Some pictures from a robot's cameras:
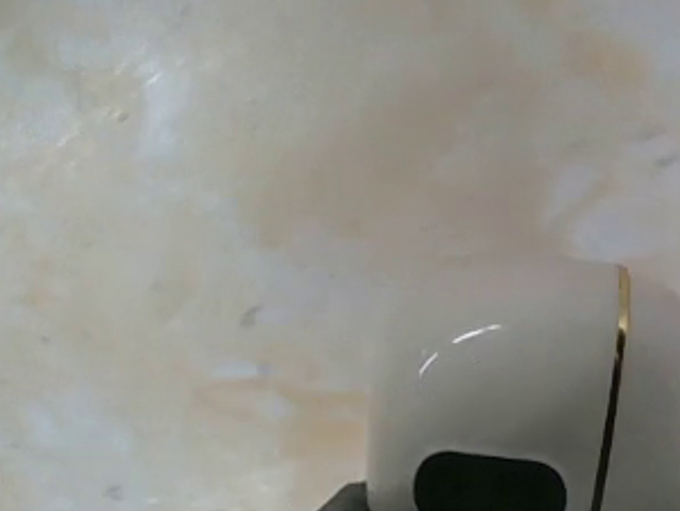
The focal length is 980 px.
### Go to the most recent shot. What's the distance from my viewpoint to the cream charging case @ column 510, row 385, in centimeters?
Roughly 11.2 cm

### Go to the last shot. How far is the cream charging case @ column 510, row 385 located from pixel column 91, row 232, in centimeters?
Roughly 10.8 cm

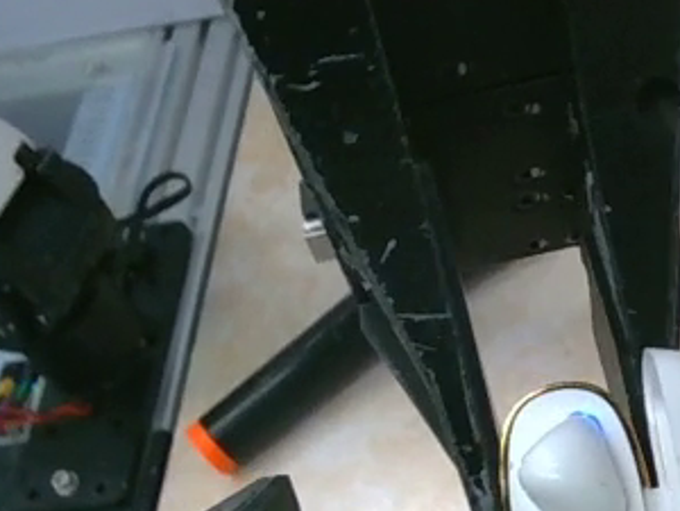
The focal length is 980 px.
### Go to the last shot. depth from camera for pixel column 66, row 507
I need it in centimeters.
Roughly 56.1 cm

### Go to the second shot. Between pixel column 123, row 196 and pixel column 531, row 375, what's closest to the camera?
Pixel column 531, row 375

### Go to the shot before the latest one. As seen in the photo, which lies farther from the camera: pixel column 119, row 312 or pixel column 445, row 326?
Pixel column 119, row 312

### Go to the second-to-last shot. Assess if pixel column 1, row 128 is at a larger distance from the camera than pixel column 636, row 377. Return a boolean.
True

